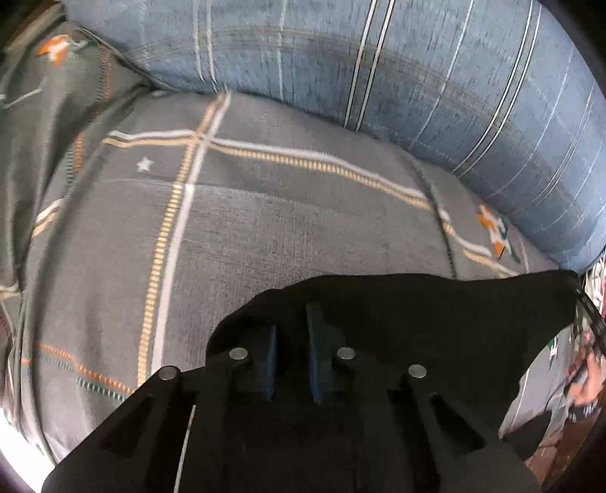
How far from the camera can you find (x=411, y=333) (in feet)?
0.412

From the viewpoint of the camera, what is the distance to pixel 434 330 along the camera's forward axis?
12.8 centimetres

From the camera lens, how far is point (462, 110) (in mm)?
163

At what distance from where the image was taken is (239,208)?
0.494 ft

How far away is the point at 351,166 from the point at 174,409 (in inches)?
7.77

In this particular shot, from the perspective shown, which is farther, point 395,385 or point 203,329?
point 203,329

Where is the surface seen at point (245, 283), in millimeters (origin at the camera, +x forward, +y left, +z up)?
(133, 27, -20)

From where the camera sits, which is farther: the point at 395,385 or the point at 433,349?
the point at 433,349

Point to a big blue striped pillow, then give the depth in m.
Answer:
(378, 76), 0.165 m

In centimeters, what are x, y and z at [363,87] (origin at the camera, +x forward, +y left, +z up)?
(17.9, -6.9, 15.6)

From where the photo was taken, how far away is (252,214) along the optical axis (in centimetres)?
15.0

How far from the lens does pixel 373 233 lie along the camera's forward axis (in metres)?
0.159

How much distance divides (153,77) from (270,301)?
0.938ft

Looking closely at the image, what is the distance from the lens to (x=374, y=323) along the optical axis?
0.126m

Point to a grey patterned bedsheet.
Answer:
[265,228]

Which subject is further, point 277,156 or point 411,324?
point 277,156

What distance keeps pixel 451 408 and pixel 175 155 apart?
0.219 metres

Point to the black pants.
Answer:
[436, 322]

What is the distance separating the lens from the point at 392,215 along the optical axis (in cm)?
17.0

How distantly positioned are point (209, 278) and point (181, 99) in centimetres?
20.1
